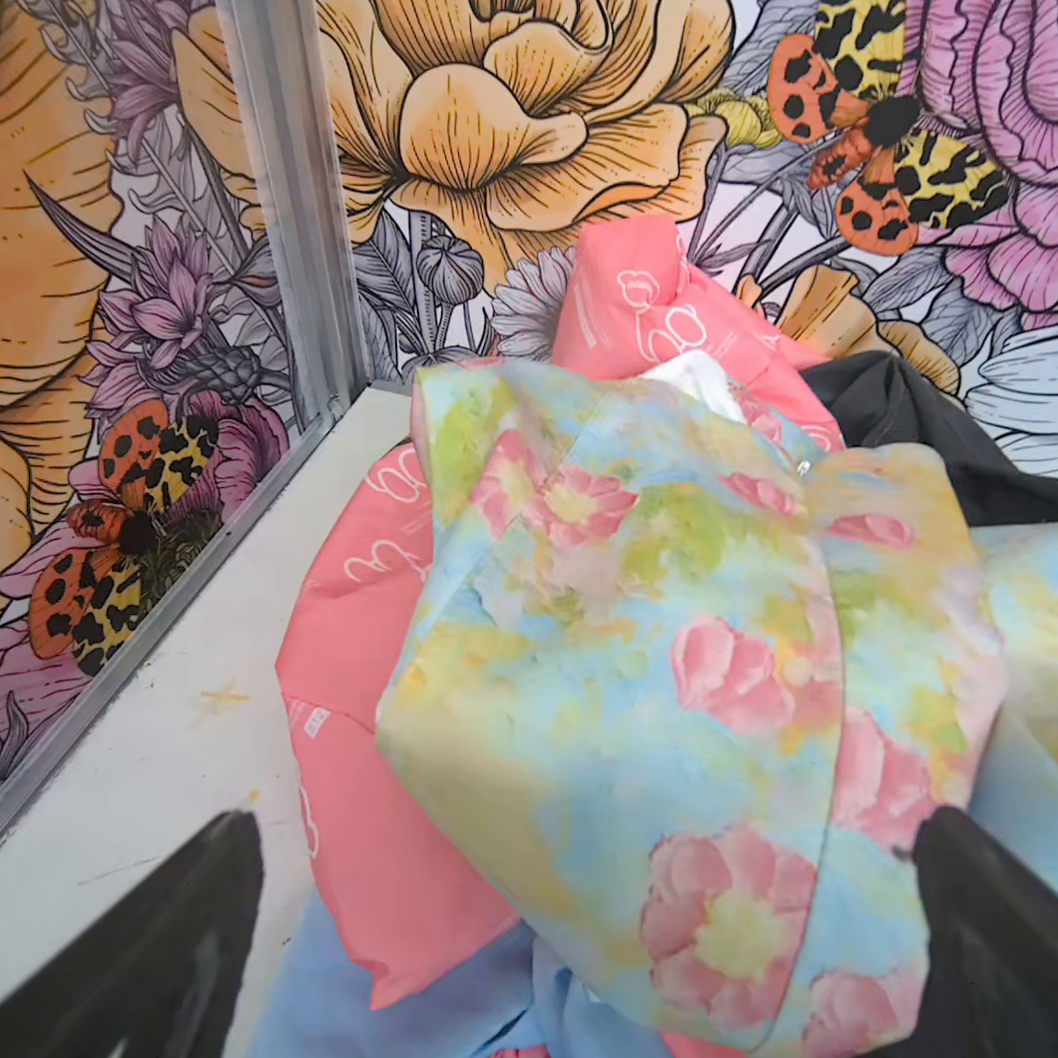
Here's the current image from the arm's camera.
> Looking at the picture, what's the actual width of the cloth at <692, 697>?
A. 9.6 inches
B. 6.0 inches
B. 6.0 inches
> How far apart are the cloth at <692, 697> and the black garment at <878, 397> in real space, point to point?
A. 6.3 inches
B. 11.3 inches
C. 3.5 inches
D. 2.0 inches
B. 11.3 inches
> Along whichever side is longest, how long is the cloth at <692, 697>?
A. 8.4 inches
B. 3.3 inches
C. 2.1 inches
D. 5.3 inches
A. 8.4 inches
